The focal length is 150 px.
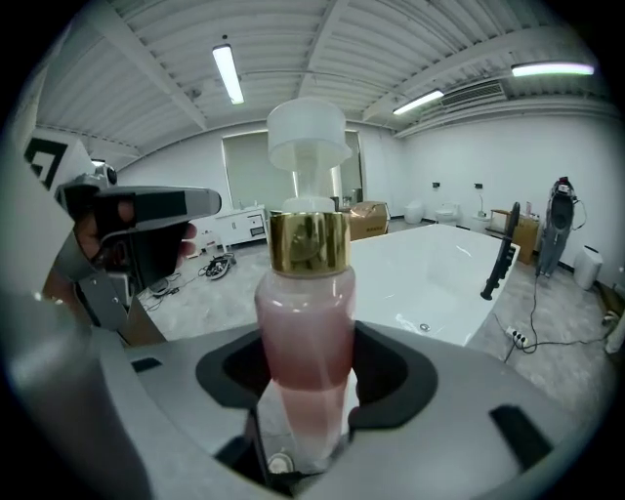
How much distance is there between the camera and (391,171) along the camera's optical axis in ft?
12.795

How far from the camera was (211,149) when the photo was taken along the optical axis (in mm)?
2628

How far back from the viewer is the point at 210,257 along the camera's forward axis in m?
2.771

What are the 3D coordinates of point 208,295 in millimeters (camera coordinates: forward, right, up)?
(1506, -1288, -546)

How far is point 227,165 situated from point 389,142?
4550 mm

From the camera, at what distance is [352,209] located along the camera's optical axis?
2967mm

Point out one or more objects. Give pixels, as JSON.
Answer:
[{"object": "pink pump bottle", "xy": [303, 321]}]

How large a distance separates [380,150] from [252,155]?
138.66 inches

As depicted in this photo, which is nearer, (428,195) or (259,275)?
(259,275)

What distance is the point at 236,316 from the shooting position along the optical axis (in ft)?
3.939

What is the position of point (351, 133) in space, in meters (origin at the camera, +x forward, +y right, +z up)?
(3.429, 0.982, 3.256)

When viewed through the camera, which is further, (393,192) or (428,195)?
(393,192)

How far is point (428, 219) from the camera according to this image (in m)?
3.676

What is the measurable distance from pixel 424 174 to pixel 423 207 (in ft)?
3.217

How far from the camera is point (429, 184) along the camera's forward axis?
334.5cm

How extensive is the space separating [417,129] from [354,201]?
274.4 centimetres

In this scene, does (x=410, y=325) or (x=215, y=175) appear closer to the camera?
(x=410, y=325)

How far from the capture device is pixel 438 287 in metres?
1.013
